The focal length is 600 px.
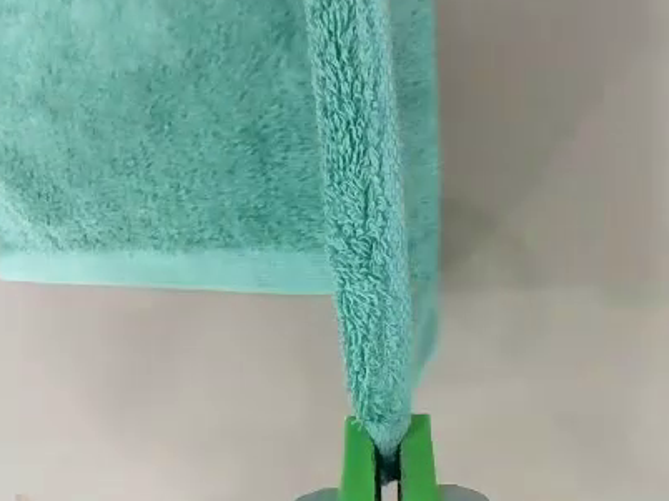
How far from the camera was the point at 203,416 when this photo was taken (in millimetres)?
300

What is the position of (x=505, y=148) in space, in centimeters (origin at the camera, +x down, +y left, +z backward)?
(-3.9, -6.3, -21.7)

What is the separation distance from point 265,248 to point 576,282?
0.423 ft

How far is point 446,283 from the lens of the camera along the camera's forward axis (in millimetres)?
242

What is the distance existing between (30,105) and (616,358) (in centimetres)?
29.0

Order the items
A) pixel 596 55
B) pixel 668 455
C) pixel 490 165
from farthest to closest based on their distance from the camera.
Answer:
1. pixel 668 455
2. pixel 490 165
3. pixel 596 55

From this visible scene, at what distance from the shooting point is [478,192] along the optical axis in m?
0.225

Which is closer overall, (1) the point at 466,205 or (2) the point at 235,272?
(1) the point at 466,205

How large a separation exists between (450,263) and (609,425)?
0.108 metres

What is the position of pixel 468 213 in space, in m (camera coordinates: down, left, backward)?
(-0.014, -0.051, -0.229)

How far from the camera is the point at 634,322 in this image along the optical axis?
0.227 m

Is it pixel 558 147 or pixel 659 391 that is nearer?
pixel 558 147

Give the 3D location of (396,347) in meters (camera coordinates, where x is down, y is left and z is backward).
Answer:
(0.022, -0.014, -0.138)

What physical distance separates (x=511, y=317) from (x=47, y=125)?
22.7cm

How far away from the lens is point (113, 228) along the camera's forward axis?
27.1cm

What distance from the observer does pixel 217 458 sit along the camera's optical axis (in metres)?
0.309

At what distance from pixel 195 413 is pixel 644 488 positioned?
0.233m

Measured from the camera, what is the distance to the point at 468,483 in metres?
0.277

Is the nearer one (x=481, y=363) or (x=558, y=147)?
(x=558, y=147)

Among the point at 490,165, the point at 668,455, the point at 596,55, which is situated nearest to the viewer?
the point at 596,55

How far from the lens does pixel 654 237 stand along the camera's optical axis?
0.699 ft

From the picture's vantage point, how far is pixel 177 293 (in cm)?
27.6

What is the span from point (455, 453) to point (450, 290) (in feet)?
0.282
